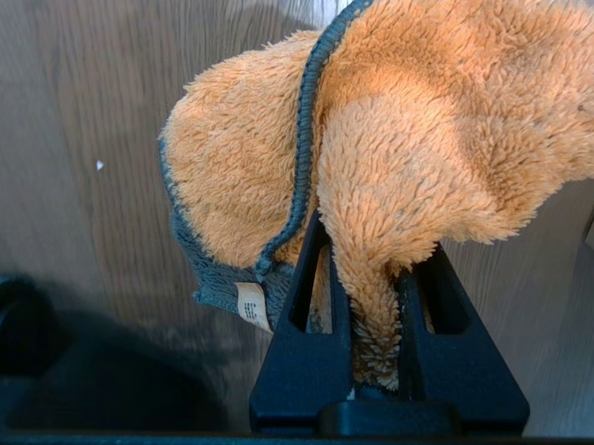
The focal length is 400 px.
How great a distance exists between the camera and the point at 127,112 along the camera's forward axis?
0.419 m

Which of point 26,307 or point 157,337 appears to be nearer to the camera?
point 26,307

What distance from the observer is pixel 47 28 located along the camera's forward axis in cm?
38.4

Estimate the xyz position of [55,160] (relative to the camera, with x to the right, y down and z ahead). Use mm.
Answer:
(-257, -67, 441)

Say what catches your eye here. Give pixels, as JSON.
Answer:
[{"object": "cloth", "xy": [407, 135]}]

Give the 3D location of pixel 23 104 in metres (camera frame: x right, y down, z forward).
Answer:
(-0.273, -0.118, 0.415)

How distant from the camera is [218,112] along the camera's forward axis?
0.128 meters

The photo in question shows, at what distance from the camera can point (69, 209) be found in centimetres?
46.8

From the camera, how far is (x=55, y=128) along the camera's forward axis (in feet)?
1.399

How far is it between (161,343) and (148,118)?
1.023 feet

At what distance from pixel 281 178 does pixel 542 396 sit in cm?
74.8

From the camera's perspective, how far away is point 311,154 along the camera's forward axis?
120 millimetres

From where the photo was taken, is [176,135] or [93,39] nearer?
[176,135]

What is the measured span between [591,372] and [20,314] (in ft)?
2.769

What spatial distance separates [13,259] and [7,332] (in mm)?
97

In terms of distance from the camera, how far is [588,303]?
561mm

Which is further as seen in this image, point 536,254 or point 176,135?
point 536,254

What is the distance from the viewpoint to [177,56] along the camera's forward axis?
0.396m
